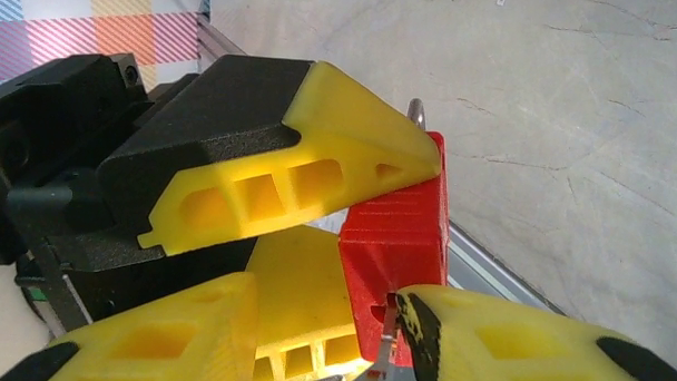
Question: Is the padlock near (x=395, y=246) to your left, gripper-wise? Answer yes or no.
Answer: No

